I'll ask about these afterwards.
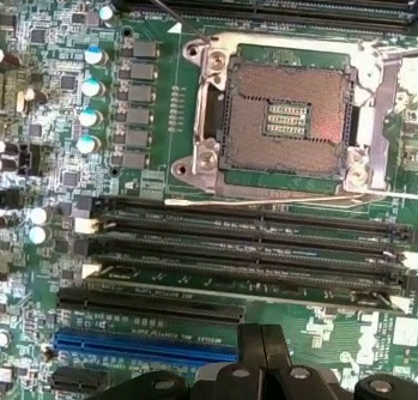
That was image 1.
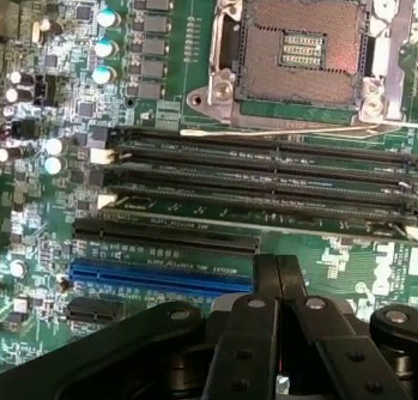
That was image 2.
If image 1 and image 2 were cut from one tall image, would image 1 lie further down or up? Up.
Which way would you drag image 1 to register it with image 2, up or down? Up.
